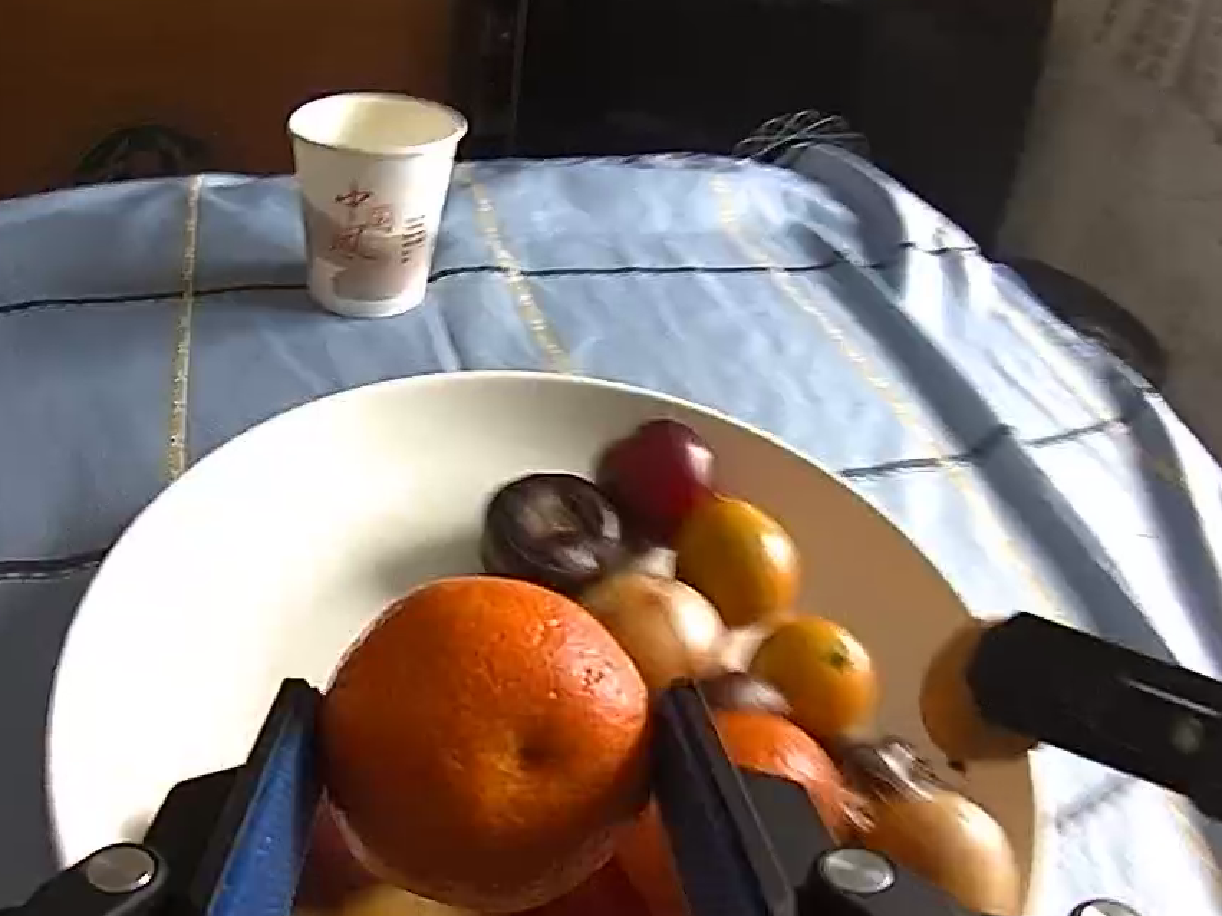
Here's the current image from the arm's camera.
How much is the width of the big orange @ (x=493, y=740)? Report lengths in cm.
4.2 cm
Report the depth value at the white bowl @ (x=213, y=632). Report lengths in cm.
23.1 cm
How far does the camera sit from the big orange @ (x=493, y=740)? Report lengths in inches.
4.1 in
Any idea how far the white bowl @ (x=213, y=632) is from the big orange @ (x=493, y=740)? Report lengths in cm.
14.8 cm
